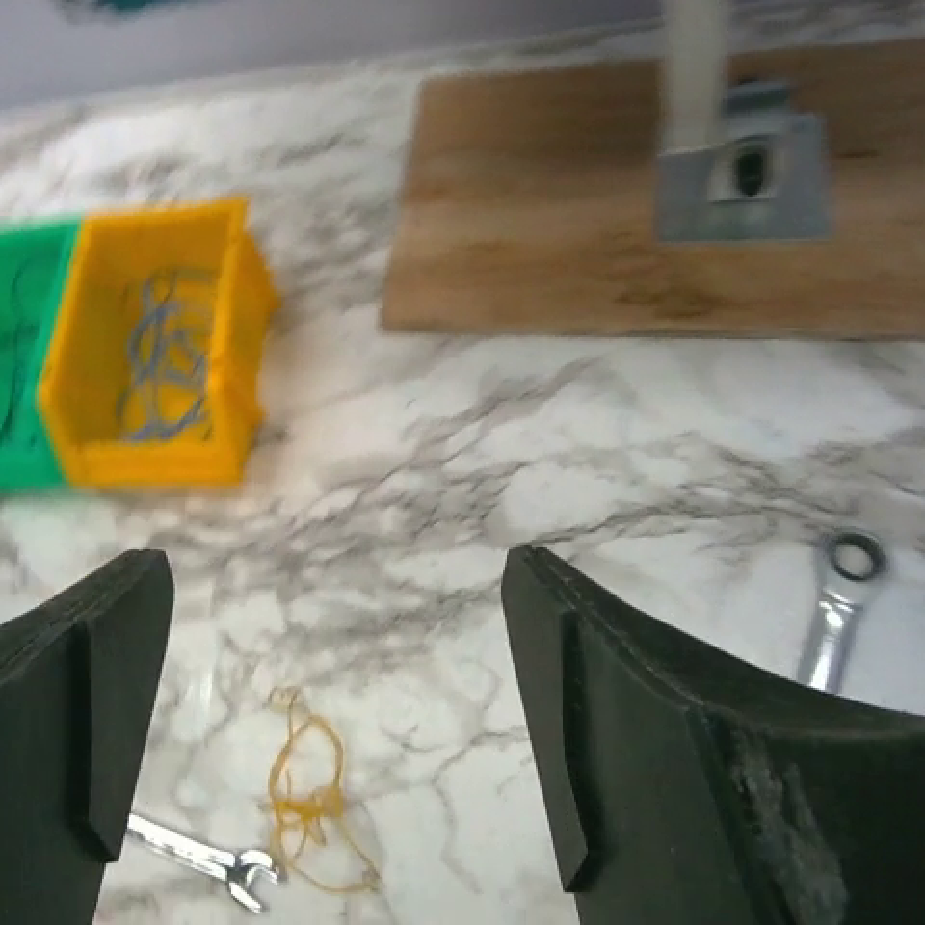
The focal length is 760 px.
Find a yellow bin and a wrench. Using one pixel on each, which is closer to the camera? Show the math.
Yellow bin: pixel (137, 415), depth ≈ 52.7 cm
Wrench: pixel (222, 866), depth ≈ 40.7 cm
Compare the depths: 40.7 < 52.7
Answer: wrench
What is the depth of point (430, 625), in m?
0.431
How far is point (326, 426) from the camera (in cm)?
49.6
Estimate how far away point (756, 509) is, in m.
0.411
